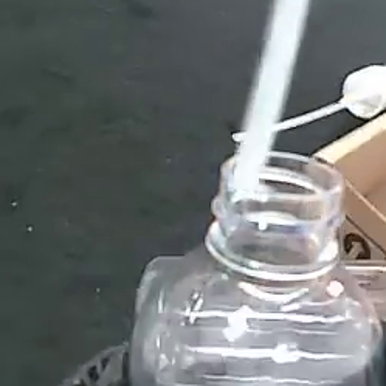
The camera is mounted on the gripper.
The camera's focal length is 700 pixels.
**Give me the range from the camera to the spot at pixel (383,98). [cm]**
~34.4 cm.

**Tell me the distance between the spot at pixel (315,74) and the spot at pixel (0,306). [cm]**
~19.4 cm.

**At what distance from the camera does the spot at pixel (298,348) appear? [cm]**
~11.0 cm.

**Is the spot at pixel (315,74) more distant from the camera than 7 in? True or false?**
True.

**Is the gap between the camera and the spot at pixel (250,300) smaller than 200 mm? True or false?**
True.

